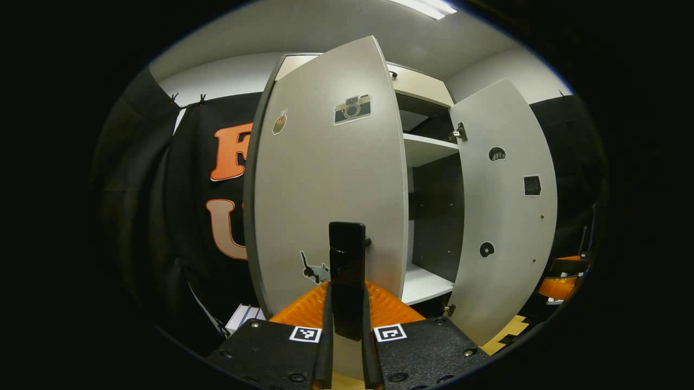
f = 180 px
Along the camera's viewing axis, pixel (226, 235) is 499 millimetres out.
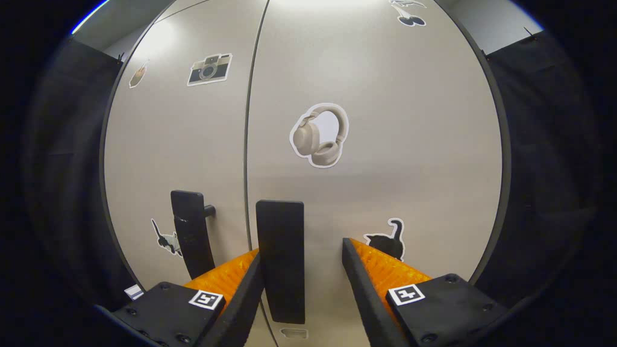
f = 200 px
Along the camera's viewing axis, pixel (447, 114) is 133 millimetres out.
